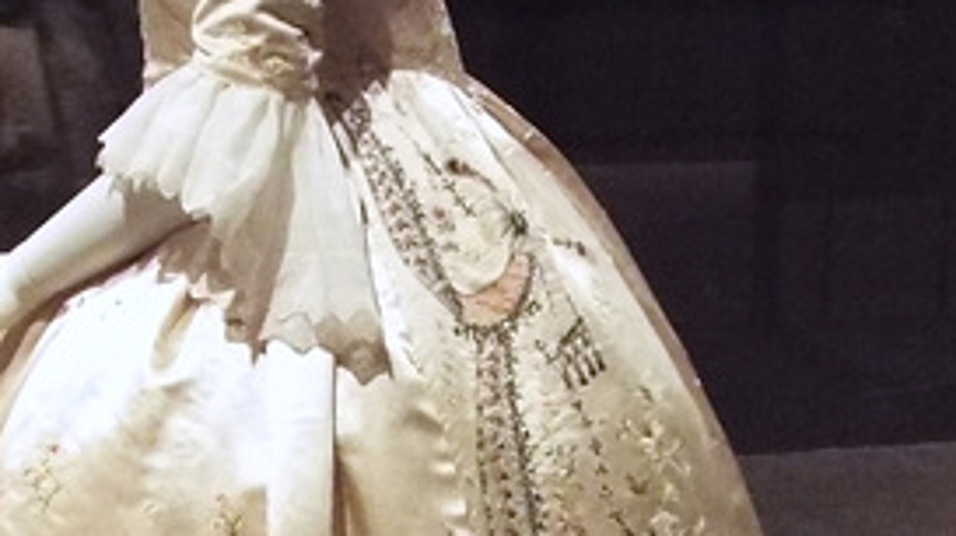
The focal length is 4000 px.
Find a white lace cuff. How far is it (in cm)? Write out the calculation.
Pixel: (260, 208)
Endpoints: (162, 78), (379, 366)
Span in pixels = √((379 - 162)² + (366 - 78)²) = 361 px
Actual span ≈ 24.6 cm
Depth = focal length · actual span / span in pixels = 4000 · 24.6 / 361 = 272.6 cm
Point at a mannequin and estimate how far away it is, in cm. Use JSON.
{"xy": [110, 211], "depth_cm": 279.1}
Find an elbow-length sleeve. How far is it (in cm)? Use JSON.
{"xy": [257, 43], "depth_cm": 269.0}
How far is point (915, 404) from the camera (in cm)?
355.3
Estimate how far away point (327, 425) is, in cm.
277.5
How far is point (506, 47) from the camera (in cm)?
325.5
